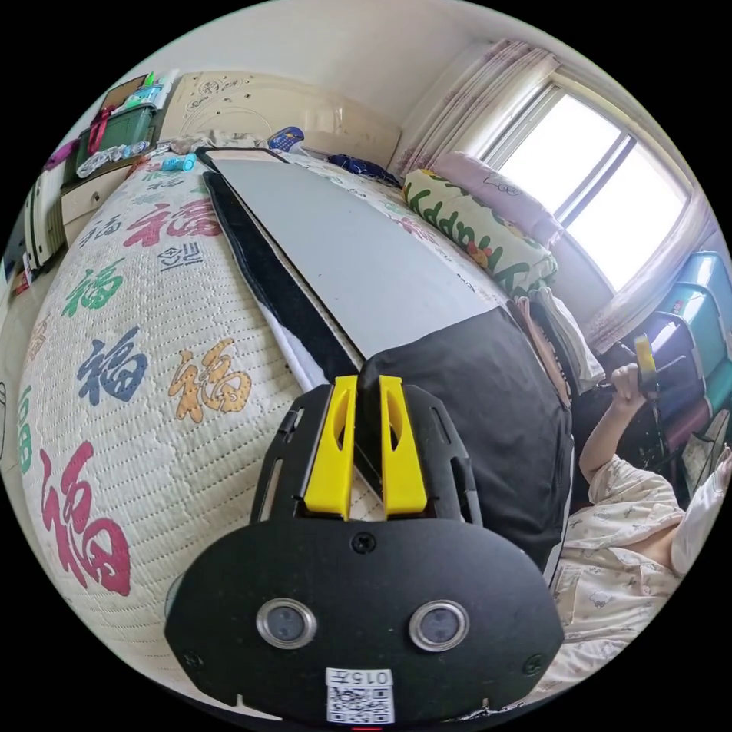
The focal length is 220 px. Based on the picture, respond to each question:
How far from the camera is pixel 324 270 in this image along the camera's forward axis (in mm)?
336

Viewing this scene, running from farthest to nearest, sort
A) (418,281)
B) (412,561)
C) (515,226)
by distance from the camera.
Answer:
(515,226), (418,281), (412,561)

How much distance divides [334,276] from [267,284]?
0.115 m

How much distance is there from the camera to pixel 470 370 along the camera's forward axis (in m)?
0.356

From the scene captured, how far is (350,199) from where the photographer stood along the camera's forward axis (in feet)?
2.382

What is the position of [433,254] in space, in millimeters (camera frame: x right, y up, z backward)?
(240, 400, -694)

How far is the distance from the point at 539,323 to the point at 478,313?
500mm

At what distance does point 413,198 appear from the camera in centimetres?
127.6

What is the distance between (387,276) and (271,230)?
0.250 metres

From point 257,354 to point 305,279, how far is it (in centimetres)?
15.4

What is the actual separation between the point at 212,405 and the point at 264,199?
1.845ft

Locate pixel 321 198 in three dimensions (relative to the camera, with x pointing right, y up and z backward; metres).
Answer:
(-0.151, 0.563, -0.592)

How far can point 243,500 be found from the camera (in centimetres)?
13.8

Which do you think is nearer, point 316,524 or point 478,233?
point 316,524

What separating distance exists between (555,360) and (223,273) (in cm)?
109.3

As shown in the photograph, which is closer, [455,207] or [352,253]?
[352,253]

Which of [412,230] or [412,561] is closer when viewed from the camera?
[412,561]

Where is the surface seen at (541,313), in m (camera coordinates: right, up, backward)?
(0.783, 0.241, -0.756)

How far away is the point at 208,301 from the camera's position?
0.719ft

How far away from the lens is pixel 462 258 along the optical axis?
0.987 m

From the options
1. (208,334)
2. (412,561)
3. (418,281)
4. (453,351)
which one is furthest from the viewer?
(418,281)

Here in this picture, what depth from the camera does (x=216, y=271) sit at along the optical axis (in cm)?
24.9

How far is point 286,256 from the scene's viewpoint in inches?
12.62
